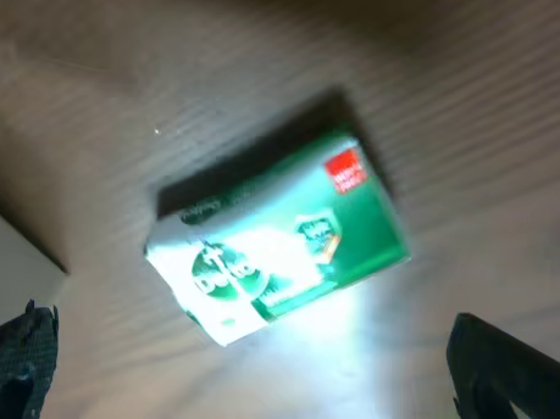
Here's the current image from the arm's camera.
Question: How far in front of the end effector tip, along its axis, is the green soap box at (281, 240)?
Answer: Only counting the approach direction, the green soap box at (281, 240) is forward of the fingertip plane by 4.8 centimetres.

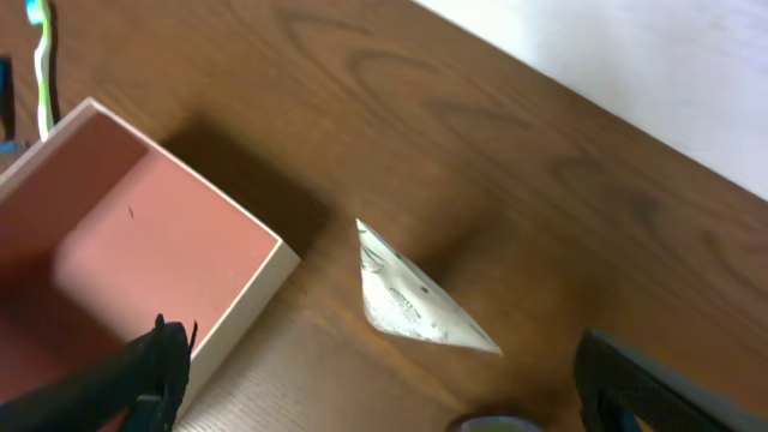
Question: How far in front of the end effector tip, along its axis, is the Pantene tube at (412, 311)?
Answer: Only counting the approach direction, the Pantene tube at (412, 311) is forward of the fingertip plane by 7.7 centimetres.

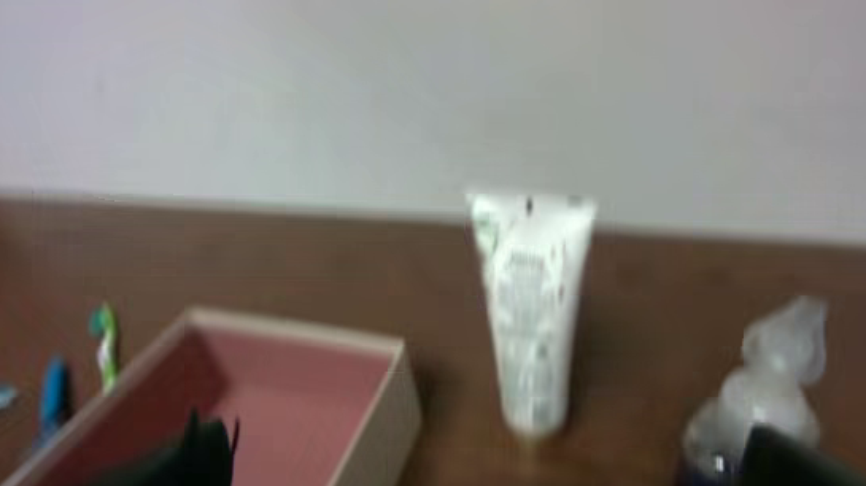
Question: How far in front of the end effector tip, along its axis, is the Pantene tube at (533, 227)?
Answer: Only counting the approach direction, the Pantene tube at (533, 227) is forward of the fingertip plane by 20.0 centimetres.

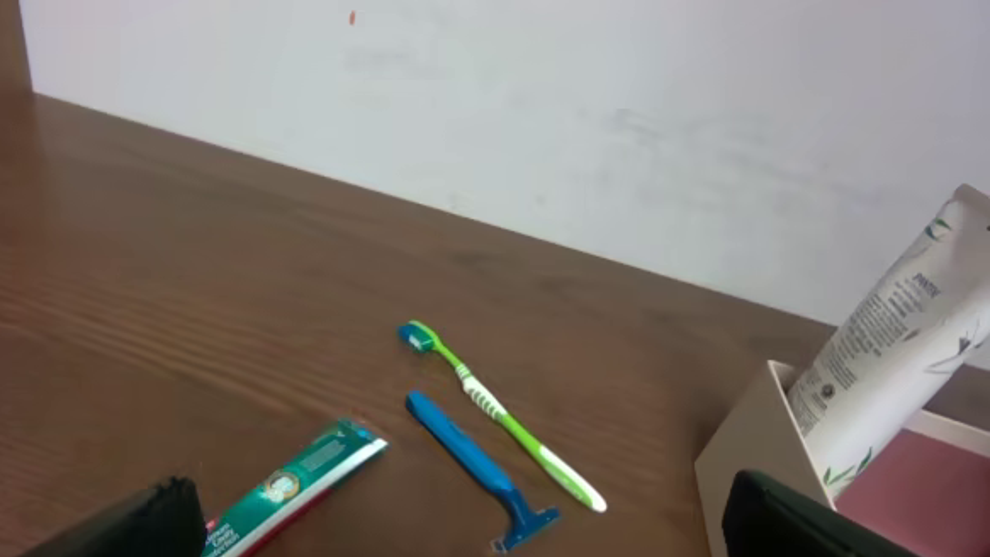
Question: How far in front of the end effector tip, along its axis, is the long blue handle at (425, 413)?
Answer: Only counting the approach direction, the long blue handle at (425, 413) is forward of the fingertip plane by 20.2 centimetres.

